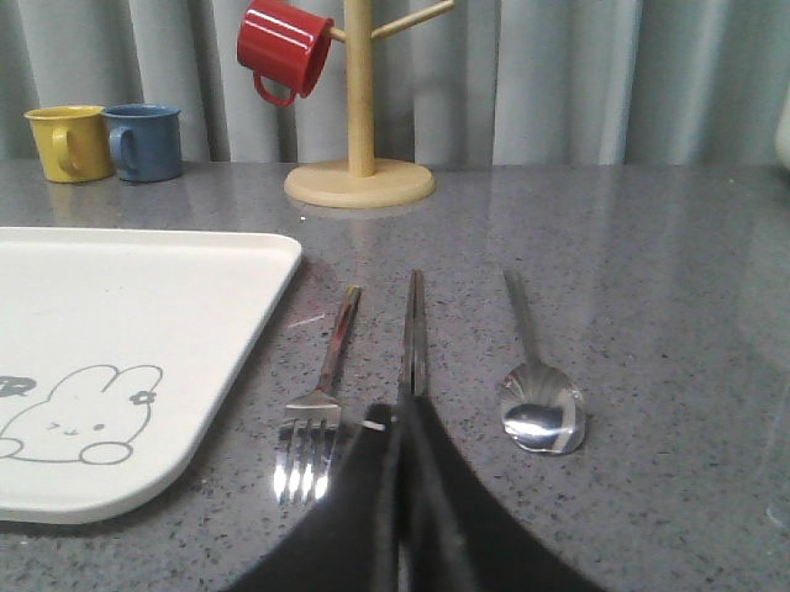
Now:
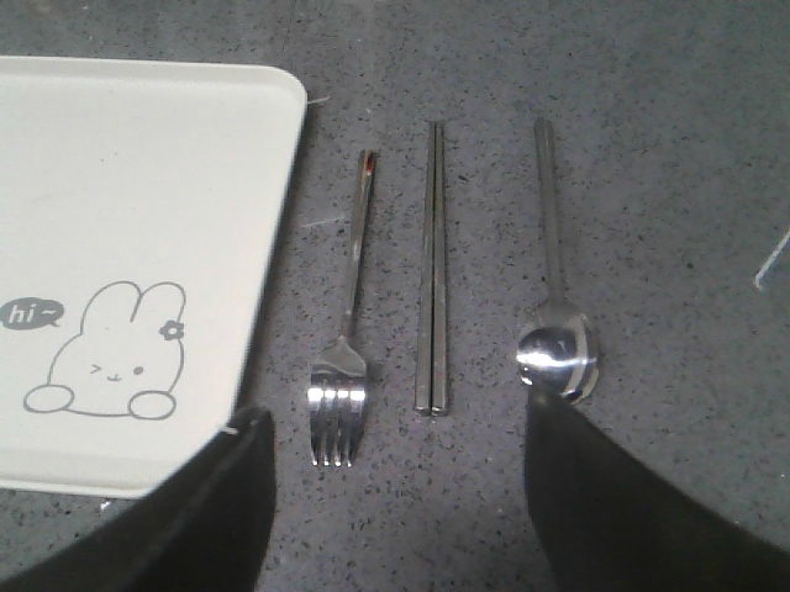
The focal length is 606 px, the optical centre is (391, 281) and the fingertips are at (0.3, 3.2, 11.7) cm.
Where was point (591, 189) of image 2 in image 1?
[560, 309]
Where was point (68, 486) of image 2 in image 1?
out of view
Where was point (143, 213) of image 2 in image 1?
[136, 322]
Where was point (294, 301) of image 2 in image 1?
[272, 379]
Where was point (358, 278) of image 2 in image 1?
[338, 361]
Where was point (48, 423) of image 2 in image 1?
out of view
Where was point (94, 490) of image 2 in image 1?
[19, 519]
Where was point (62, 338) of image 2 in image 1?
[26, 404]
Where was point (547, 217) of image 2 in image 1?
[521, 321]
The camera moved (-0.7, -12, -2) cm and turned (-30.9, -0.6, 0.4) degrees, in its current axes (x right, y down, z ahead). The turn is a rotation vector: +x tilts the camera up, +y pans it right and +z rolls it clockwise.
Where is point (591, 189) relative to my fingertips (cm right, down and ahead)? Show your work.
Match in image 1: (560, 309)
Lens distortion: small
Without the rotation = (560, 309) rotated by (30.9, 0.6, -0.4) degrees = (589, -47)
Disparity in y = -47 - 189 = -236 px
Pixels from centre = -47 - 281 = -328 px
Depth = (focal length * move down - pixels from centre * move ahead) / disparity = (606 * (-12) - (-328) * (-2)) / (-236) = (-7272 - 656) / (-236) = -7928 / (-236) = 33.6 cm
Right of the camera = (x - centre x) * depth / focal length = (591 - 391) * 33.6 / 606 = 11.1 cm
Down from the camera = (y - centre y) * depth / focal length = (189 - 281) * 33.6 / 606 = -5.1 cm
From the fingertips = (right, down, depth) - fingertips = (11.1, -5.1, 33.6) - (0.3, 3.2, 11.7) = (10.8, -8.3, 21.9) cm
Between the fingers? no
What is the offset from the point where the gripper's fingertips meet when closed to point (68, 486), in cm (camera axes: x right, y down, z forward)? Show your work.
Match in image 1: out of view, so can't triangulate
Estimated depth ≈ 24.1 cm
Right of the camera ≈ -12.7 cm
Down from the camera ≈ 8.1 cm
From the fingertips = (right, down, depth) - fingertips = (-12.7, 8.1, 24.1) - (0.3, 3.2, 11.7) = (-13.0, 4.9, 12.4) cm
Between the fingers? no
